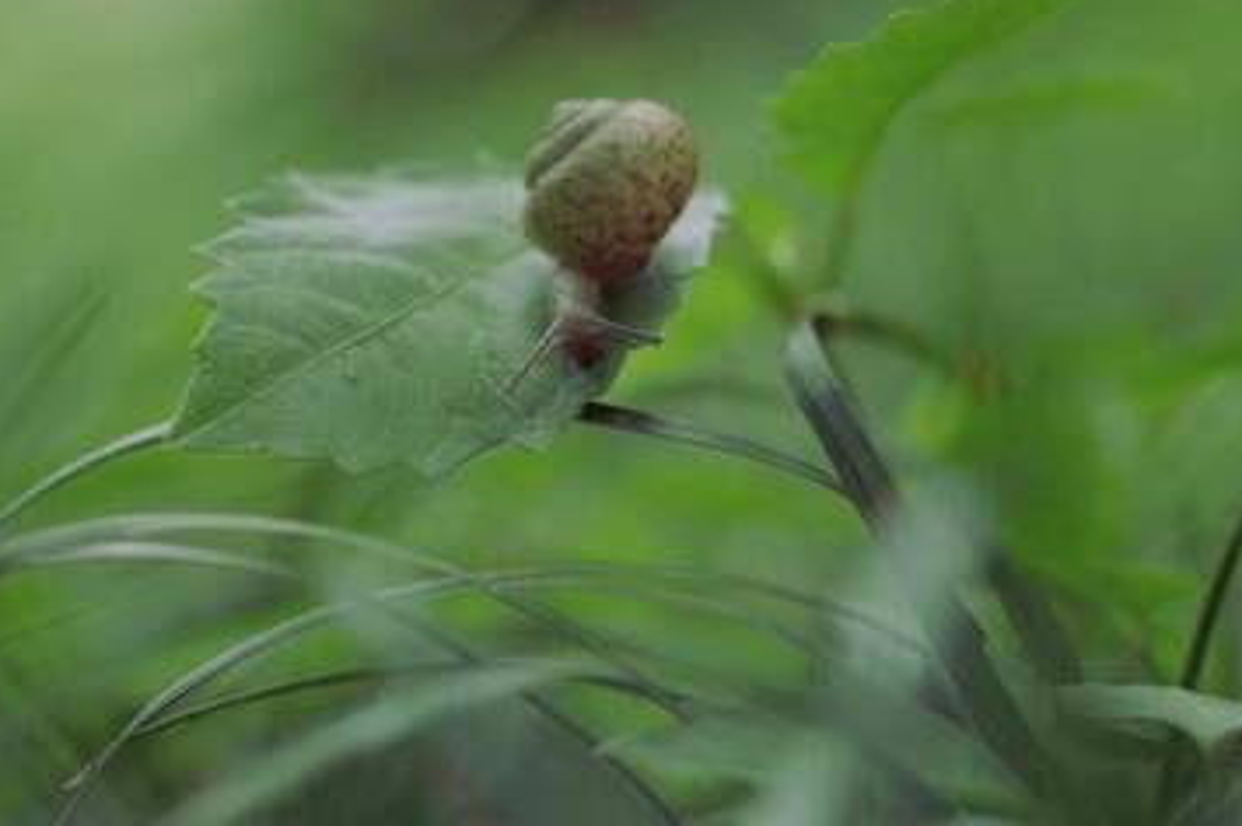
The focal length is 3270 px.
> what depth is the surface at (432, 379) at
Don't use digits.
Twenty-four centimetres
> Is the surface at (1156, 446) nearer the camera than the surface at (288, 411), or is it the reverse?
The surface at (288, 411)
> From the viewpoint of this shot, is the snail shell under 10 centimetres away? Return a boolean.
False
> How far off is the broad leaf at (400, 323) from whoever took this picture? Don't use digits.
Twenty-five centimetres
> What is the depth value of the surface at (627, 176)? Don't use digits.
Twenty-five centimetres
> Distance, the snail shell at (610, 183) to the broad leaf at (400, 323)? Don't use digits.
Two centimetres
